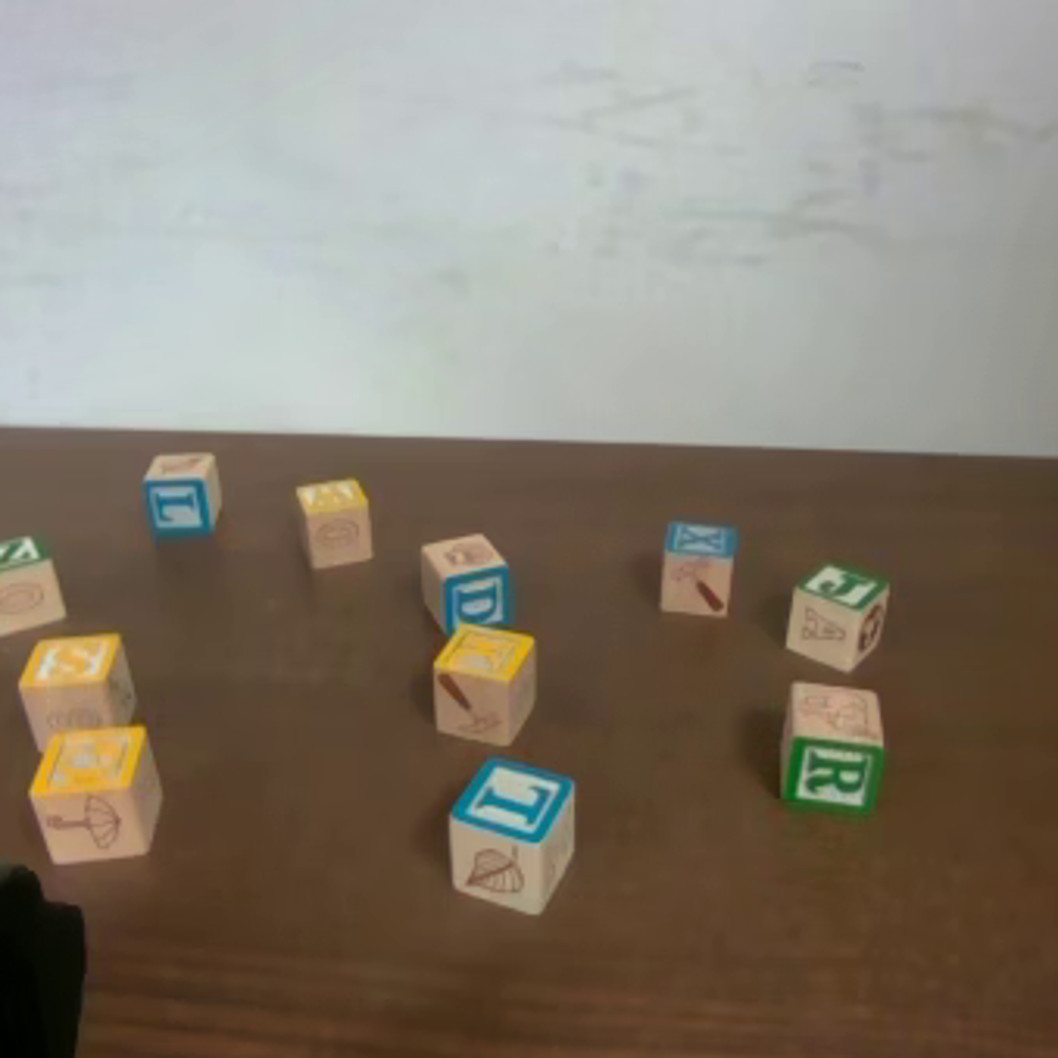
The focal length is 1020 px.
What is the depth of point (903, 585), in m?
0.489
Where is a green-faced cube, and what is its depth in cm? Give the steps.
Pixel: (831, 738)
Edges: (827, 808), (842, 687)
Span in the image = √((842 − 827)² + (808 − 687)²) = 122 px
True span ≈ 4.2 cm
Depth = focal length × true span / span in the image = 1020 × 4.2 / 122 = 35.1 cm
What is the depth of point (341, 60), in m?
0.539
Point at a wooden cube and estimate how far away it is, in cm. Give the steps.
Pixel: (98, 791)
Edges: (91, 732), (102, 860)
Span in the image = √((102 − 91)² + (860 − 732)²) = 128 px
True span ≈ 4.1 cm
Depth = focal length × true span / span in the image = 1020 × 4.1 / 128 = 32.7 cm
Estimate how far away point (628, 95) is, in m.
0.545
